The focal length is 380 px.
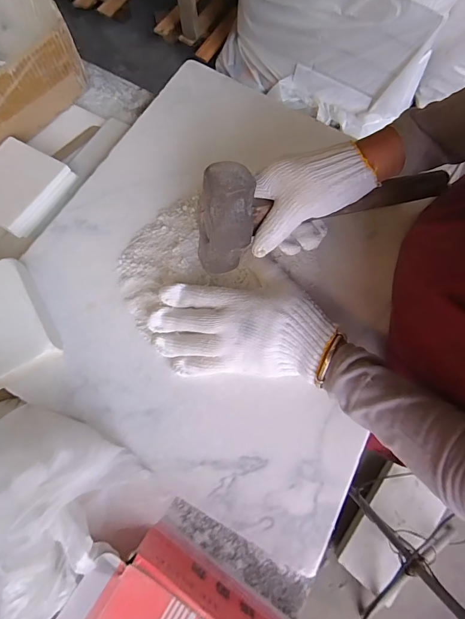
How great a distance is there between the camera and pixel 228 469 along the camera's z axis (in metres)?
0.395

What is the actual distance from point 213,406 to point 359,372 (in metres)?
0.154

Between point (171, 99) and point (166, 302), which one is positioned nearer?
point (166, 302)

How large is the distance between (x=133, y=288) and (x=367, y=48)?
116.2 cm

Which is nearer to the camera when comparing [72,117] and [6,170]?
[6,170]

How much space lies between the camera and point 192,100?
49.1cm

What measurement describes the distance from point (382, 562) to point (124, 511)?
913 millimetres

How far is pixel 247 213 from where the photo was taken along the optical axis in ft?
1.024

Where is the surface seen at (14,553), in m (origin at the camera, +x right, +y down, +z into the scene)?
(-0.140, 0.155, 0.287)

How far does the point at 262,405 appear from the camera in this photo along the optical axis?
410mm

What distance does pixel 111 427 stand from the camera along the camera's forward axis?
1.308ft

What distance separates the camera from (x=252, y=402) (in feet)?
1.347

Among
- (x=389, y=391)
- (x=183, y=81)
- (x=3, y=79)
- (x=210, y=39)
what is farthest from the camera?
(x=210, y=39)

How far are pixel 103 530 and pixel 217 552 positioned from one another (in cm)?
12.1

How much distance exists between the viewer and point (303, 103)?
1318 mm

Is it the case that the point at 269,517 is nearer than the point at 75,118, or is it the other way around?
the point at 269,517

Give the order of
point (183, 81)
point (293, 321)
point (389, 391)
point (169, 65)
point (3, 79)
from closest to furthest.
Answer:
point (389, 391) → point (293, 321) → point (3, 79) → point (183, 81) → point (169, 65)

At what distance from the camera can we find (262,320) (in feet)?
1.212

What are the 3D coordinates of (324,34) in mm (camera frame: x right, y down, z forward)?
(296, -884, 1078)

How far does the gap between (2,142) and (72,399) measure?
336 millimetres

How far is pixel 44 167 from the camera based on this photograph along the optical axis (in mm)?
457

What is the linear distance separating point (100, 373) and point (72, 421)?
48 millimetres

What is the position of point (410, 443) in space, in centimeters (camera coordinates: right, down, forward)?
(14.0, 10.2, 30.6)
